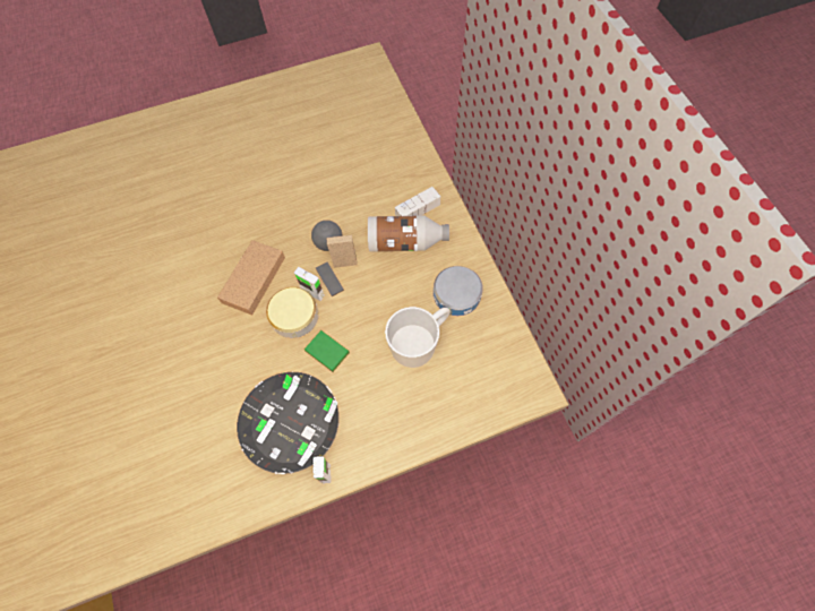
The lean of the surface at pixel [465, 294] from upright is 90 deg.
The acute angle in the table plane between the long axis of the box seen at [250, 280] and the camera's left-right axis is 68 deg.
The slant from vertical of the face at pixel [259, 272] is 90 deg.
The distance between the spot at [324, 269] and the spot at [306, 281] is 8 cm.
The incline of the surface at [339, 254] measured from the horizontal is 90 deg.
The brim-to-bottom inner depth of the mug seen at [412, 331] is 6 cm.
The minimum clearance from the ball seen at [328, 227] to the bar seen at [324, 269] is 2 cm.
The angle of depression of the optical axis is 65 deg.
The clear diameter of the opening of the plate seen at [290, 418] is 16 cm.
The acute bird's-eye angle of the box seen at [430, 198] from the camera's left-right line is 33 deg.
